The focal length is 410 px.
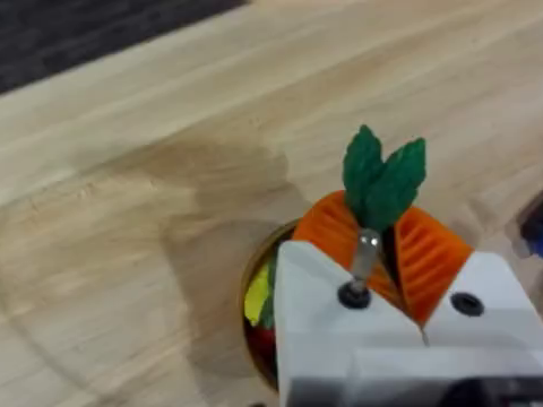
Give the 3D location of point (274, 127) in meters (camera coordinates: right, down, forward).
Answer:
(0.003, -0.074, 0.400)

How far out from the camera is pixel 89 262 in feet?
1.142

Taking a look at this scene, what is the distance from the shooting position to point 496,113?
454 mm

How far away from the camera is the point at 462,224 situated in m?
0.427

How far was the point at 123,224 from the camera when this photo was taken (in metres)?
0.359

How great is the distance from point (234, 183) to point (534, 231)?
307mm

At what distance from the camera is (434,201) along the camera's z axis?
0.424 m

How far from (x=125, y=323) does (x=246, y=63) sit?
265mm

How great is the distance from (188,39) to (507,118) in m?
0.349

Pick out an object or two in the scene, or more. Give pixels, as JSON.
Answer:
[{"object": "green-leafed toy vegetable", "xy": [382, 179]}]

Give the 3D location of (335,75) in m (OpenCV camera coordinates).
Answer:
(0.065, -0.130, 0.421)

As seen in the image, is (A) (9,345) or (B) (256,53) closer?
(A) (9,345)

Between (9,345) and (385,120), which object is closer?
(9,345)

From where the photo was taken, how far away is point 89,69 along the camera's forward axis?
1.223ft

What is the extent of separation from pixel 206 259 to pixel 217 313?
4.9cm

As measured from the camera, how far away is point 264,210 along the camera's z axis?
1.266 feet

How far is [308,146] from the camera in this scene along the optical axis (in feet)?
1.327
